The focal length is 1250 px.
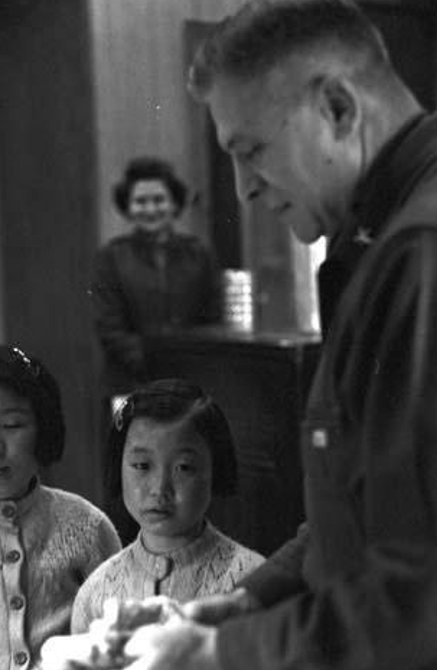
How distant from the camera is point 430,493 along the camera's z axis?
3.77 ft

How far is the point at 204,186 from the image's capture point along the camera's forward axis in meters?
1.75

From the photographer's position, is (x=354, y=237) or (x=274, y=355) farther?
(x=274, y=355)

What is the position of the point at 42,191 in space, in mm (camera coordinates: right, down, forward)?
(-250, -204, 1782)

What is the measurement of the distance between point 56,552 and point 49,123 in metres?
0.61

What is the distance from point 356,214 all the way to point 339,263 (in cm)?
9

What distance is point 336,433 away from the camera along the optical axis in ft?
4.23

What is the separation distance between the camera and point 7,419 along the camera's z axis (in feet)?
5.84

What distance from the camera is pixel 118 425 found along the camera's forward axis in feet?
5.76

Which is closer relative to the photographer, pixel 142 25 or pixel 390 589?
pixel 390 589

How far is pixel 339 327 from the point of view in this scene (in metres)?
1.28

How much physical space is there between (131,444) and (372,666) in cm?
65

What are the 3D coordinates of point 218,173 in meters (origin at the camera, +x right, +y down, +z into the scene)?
(0.00, -0.22, 1.74)

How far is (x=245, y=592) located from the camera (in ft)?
4.85

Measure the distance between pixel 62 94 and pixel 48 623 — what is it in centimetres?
75

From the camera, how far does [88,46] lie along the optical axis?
1757mm

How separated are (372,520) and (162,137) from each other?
2.45 ft

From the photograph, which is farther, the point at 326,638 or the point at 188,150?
the point at 188,150

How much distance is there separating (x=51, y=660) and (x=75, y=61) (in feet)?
2.67

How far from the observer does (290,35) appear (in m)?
1.29

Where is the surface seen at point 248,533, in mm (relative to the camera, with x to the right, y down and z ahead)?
(43, 280, 1765)
